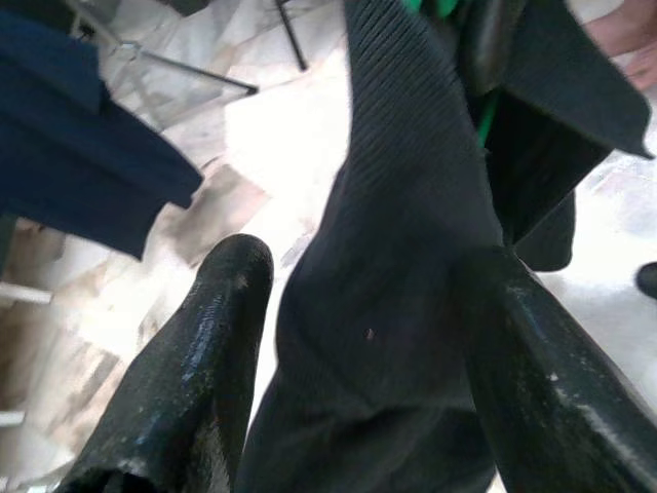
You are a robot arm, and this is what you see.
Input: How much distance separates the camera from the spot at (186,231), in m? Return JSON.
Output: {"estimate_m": 1.162}
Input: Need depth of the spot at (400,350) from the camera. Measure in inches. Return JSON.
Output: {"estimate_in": 4.0}
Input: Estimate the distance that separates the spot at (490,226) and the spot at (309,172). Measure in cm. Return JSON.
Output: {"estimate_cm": 96.0}
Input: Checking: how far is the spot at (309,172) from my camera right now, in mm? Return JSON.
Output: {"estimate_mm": 1034}
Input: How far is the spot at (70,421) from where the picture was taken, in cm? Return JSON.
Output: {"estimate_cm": 114.2}
